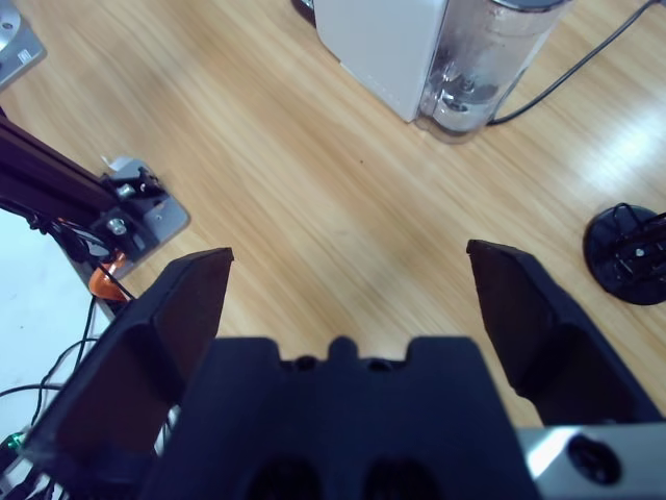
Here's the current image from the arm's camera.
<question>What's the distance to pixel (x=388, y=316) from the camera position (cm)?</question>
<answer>Its depth is about 32.6 centimetres.</answer>
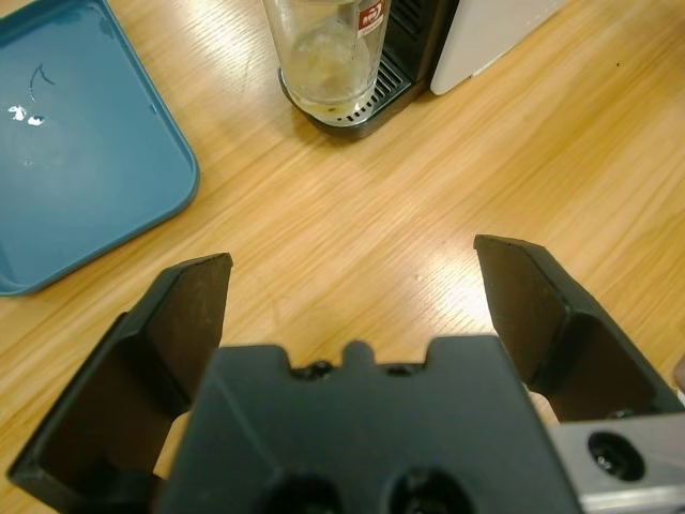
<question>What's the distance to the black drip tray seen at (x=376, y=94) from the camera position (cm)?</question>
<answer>Its depth is about 23.2 centimetres.</answer>
